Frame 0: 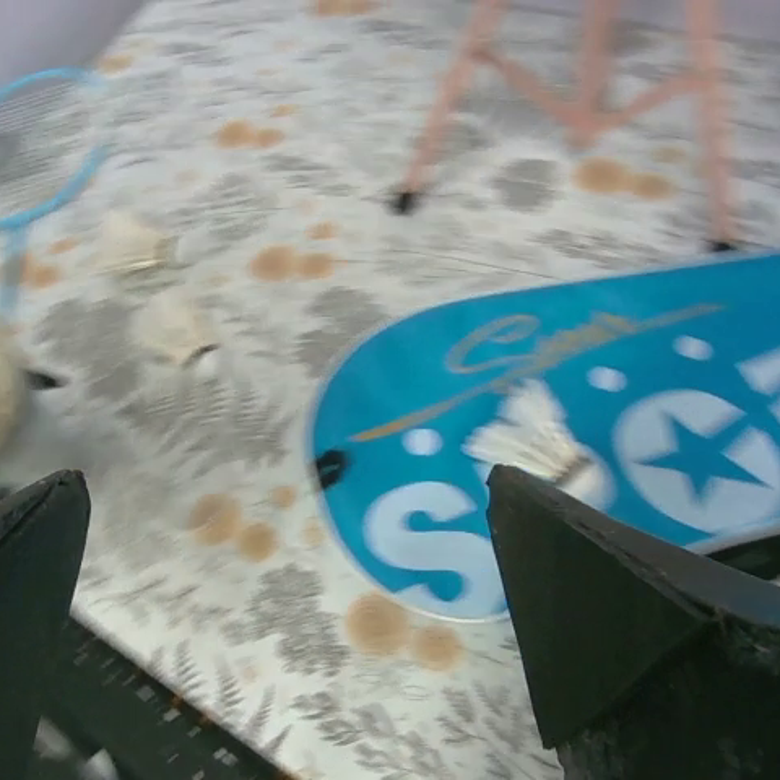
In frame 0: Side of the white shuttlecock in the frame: left.
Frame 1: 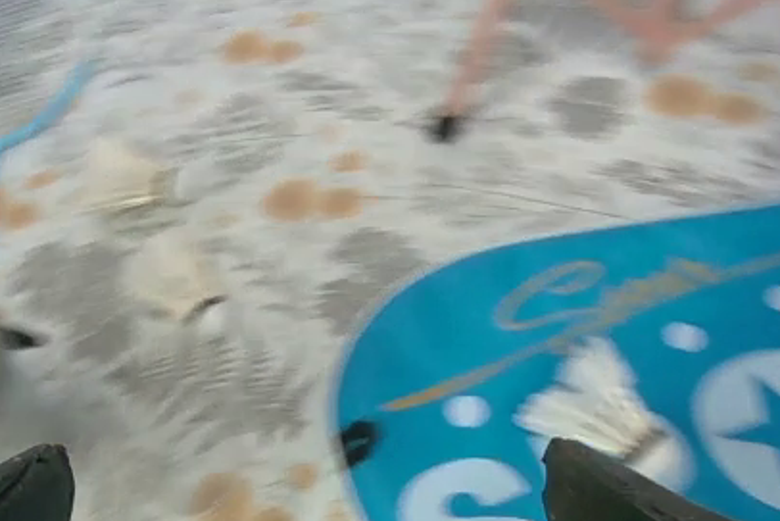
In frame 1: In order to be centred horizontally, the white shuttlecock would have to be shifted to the right.
